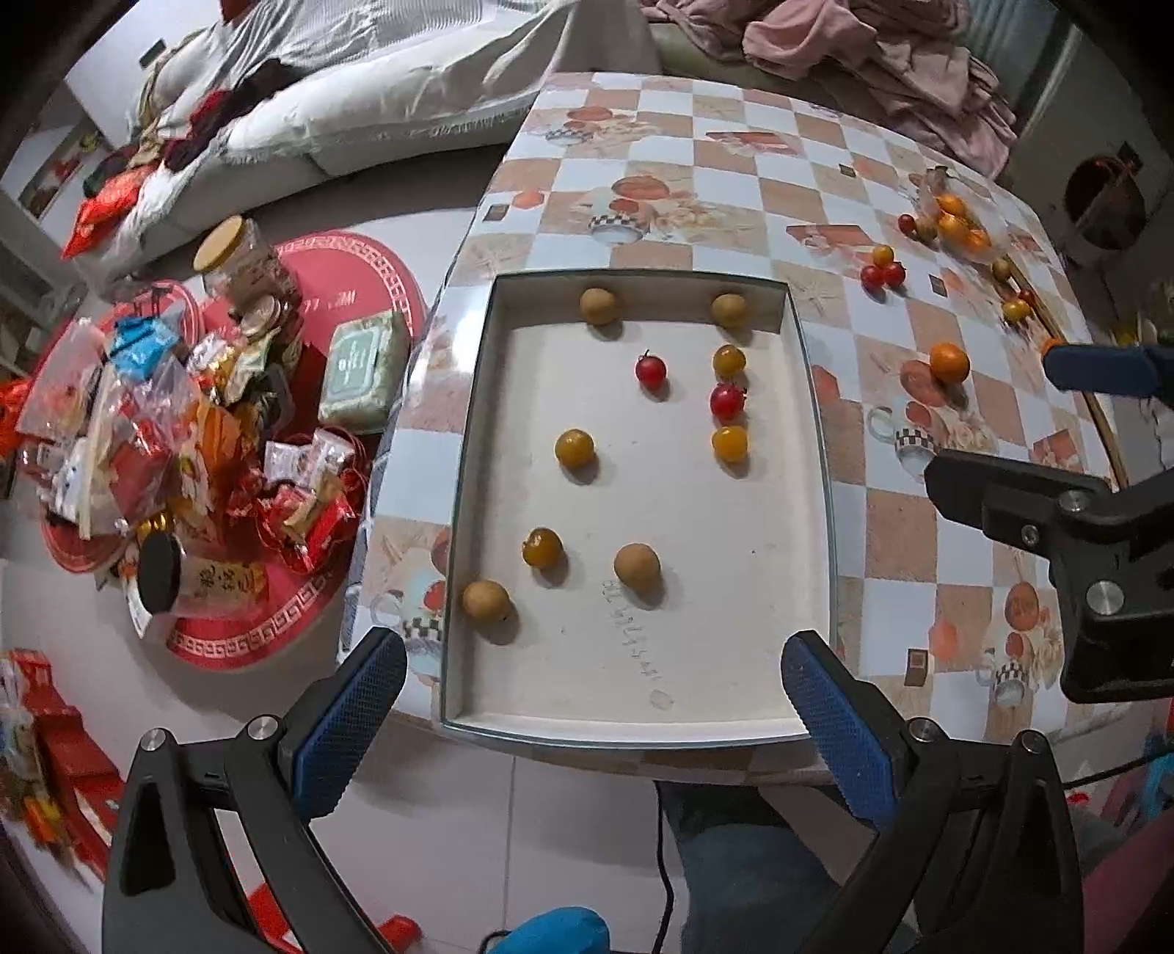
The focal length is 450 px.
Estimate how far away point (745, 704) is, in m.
0.23
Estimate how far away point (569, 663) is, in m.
0.24
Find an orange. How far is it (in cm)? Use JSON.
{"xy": [947, 359], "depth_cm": 25.9}
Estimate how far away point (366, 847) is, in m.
0.69
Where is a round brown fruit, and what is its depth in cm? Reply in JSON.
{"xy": [637, 564], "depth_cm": 23.4}
